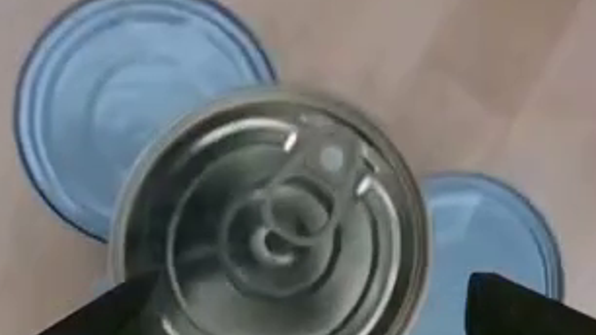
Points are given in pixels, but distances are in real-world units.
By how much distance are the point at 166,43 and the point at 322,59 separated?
0.068 meters

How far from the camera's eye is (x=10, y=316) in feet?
0.705

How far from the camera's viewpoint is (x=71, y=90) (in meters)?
0.191

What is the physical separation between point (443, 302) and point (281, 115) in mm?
104

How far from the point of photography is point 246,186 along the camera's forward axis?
0.164 meters

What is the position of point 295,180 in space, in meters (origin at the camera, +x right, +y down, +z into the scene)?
(-0.001, 0.003, 0.168)

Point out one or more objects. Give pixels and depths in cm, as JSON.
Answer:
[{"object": "top tin", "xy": [273, 248], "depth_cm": 16.6}]

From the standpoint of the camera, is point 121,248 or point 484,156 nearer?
point 121,248

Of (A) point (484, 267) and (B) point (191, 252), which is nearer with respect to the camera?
(B) point (191, 252)

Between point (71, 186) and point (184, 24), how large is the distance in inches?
2.46

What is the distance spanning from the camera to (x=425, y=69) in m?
0.257

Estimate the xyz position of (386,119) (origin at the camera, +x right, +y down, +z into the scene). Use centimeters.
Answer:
(3.4, -1.9, 25.3)

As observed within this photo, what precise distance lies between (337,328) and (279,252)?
2.6 cm

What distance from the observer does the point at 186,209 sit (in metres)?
0.158

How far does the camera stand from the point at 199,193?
0.523 ft

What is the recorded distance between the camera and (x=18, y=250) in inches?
8.47

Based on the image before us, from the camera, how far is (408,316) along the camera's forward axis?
0.574 ft

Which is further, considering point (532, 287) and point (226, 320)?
point (532, 287)
